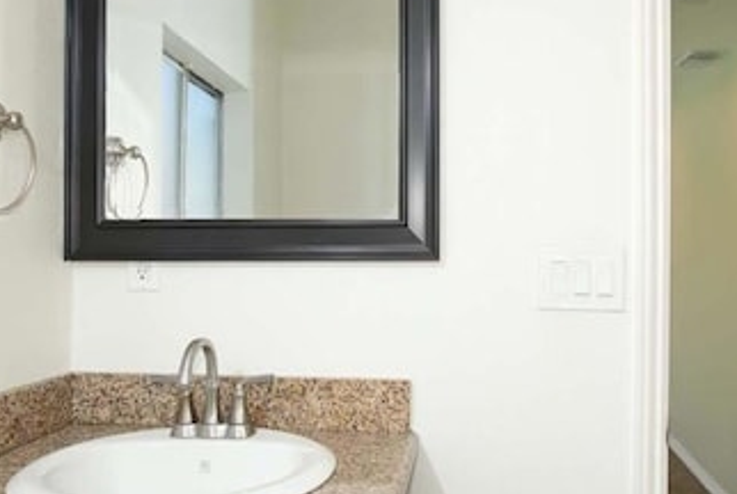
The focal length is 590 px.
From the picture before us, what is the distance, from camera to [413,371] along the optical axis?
127cm

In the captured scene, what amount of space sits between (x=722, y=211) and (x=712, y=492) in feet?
4.98

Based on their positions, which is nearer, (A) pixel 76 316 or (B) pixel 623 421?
(B) pixel 623 421

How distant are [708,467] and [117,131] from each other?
3.31 m

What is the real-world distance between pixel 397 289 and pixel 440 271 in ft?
0.33

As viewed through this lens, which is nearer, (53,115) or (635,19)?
(635,19)

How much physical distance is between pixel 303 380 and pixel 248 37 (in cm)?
76

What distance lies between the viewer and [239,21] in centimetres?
134

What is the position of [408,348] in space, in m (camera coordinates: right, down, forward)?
(0.10, 0.22, 1.27)

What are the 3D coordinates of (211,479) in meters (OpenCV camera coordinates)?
(-0.29, 0.45, 1.21)

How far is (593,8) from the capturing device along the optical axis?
46.4 inches

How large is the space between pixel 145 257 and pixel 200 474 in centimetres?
47

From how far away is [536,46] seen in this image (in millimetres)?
1206

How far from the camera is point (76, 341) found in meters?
1.42

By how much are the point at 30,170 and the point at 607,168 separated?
45.2 inches

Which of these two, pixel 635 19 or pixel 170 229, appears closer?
pixel 635 19

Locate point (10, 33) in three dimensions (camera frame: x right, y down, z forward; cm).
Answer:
(-68, -42, 126)

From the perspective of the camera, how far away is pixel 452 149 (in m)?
1.25

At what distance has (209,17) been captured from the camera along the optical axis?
1.35 meters

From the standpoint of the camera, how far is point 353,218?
128 centimetres

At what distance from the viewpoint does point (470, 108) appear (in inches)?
48.8
